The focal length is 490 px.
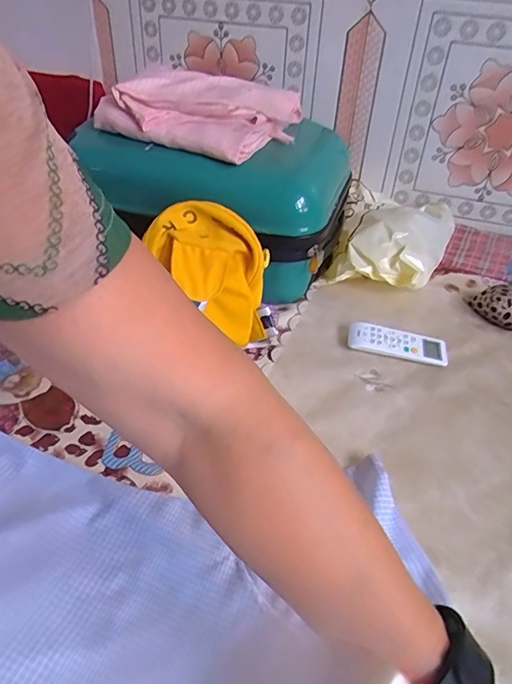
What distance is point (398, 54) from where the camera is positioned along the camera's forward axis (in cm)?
79.9

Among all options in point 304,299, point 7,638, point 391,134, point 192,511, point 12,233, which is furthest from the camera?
point 391,134

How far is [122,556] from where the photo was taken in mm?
430

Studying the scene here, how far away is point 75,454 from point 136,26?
0.764m

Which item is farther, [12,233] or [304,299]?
[304,299]

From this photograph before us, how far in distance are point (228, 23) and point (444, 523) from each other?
0.824 m

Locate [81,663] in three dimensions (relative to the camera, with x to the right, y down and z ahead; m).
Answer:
(-0.131, 0.240, 0.363)

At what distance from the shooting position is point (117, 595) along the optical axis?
1.333 feet

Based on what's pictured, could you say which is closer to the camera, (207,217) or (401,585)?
(401,585)

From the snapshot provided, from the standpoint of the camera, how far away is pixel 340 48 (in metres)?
0.799

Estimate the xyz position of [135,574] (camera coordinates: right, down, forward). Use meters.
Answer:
(-0.104, 0.201, 0.420)

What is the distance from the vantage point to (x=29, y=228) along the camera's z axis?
7.11 inches

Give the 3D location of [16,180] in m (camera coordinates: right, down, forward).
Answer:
(-0.087, -0.059, 0.176)

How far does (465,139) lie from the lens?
804 millimetres

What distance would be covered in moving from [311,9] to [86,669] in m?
0.904

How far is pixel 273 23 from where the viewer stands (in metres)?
0.805

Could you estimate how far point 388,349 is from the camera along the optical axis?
0.655 meters

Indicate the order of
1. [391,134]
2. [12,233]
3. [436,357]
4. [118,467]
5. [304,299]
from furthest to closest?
[391,134], [304,299], [436,357], [118,467], [12,233]

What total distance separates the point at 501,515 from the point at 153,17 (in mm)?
930

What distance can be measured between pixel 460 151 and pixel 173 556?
0.774 metres

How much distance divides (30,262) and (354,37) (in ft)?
2.606

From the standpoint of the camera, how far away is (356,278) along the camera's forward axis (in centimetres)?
78.9

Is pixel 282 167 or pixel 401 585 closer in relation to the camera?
pixel 401 585
